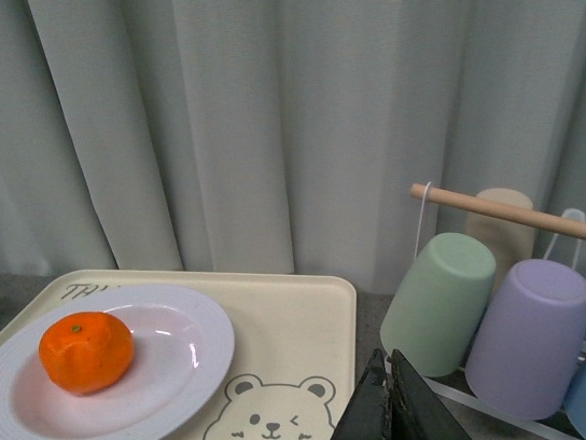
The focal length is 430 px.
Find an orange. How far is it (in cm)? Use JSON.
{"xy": [85, 349], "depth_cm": 36.9}
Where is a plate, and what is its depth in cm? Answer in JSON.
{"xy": [52, 431], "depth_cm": 34.8}
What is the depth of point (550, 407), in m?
0.31
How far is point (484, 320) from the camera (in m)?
0.32
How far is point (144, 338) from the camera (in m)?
0.46
